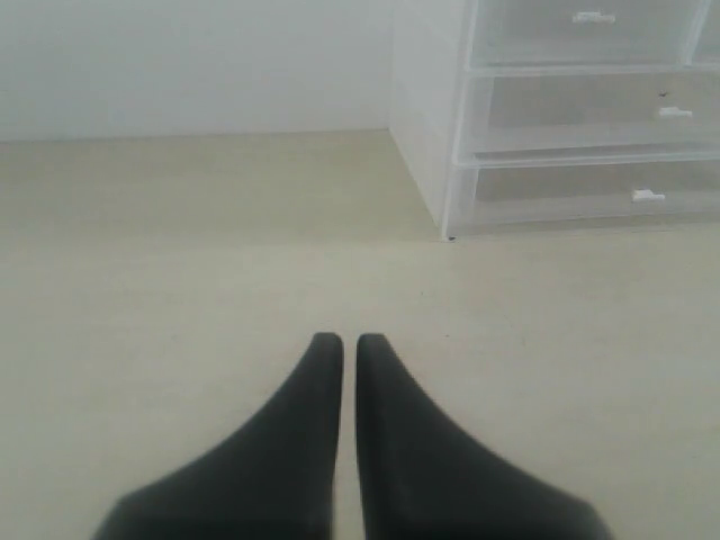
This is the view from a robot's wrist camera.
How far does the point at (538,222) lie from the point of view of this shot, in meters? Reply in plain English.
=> The range from the camera to the point at (538,222) is 0.510 m.
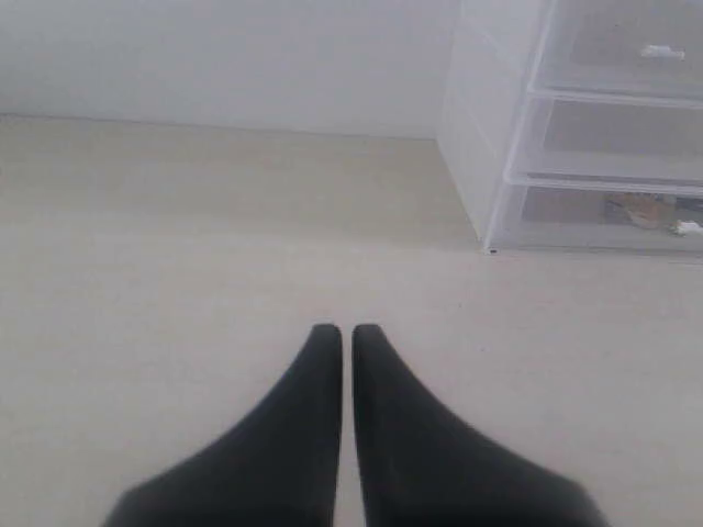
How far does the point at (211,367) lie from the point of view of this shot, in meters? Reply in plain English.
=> The range from the camera to the point at (211,367) is 0.348 m.
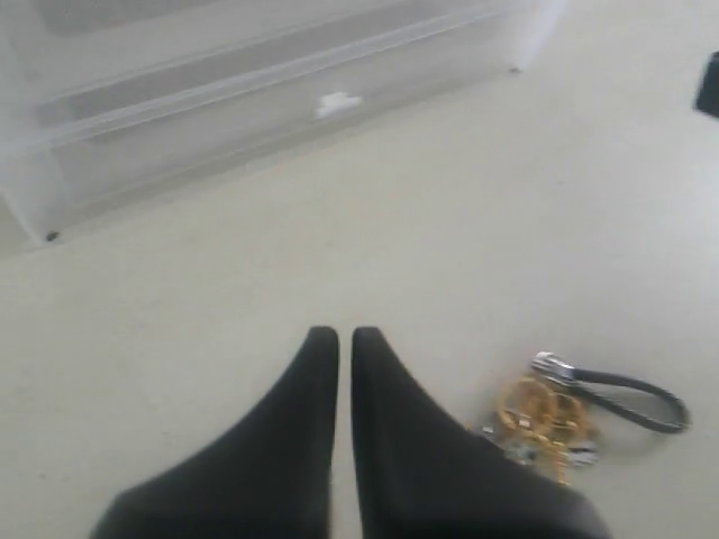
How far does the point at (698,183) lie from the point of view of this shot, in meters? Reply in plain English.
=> The range from the camera to the point at (698,183) is 0.396 m.
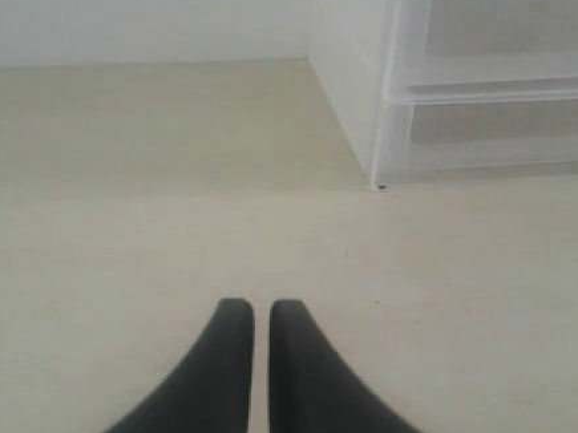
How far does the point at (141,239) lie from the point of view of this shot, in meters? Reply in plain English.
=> The range from the camera to the point at (141,239) is 0.440 m.
